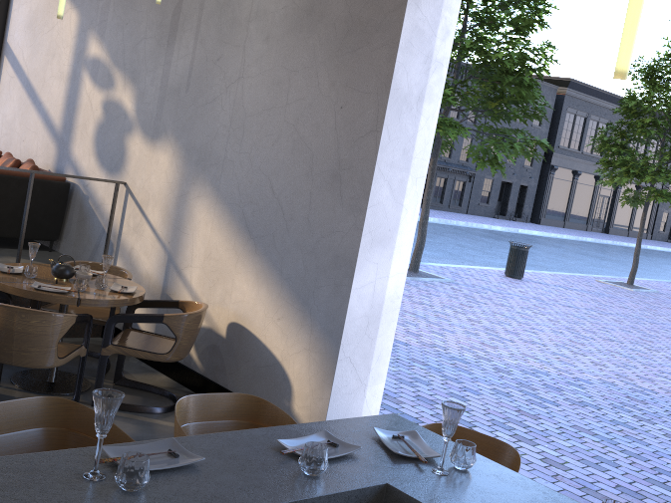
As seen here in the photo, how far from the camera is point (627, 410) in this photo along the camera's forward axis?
909 centimetres

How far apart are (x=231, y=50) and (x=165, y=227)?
62.1 inches

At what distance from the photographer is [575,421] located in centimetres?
828

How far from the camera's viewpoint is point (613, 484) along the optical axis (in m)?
6.68

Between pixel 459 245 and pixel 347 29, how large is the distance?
20.7 m

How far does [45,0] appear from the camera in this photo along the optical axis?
9.30 m

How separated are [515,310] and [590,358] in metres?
3.05

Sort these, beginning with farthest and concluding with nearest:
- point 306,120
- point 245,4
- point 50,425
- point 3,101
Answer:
point 3,101
point 245,4
point 306,120
point 50,425

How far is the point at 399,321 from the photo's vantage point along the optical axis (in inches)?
461

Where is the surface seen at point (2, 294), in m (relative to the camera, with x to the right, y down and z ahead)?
(-2.26, 0.29, 6.16)

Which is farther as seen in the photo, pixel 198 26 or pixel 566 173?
pixel 566 173

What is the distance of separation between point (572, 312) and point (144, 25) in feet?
33.9

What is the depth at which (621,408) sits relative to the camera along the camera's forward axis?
9.13m

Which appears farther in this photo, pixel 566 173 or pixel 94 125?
pixel 566 173

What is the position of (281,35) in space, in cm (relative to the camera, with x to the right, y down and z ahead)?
(-39, -157, 640)

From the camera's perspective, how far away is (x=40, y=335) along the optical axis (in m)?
5.47

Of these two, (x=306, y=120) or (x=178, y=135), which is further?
(x=178, y=135)

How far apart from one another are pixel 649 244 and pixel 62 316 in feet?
157

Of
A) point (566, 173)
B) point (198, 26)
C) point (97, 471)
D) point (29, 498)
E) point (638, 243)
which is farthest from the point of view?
point (566, 173)

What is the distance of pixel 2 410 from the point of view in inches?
116

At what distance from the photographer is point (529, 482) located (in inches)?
115

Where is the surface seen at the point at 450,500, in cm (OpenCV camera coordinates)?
(34, 74, 264)

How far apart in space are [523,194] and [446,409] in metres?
44.6
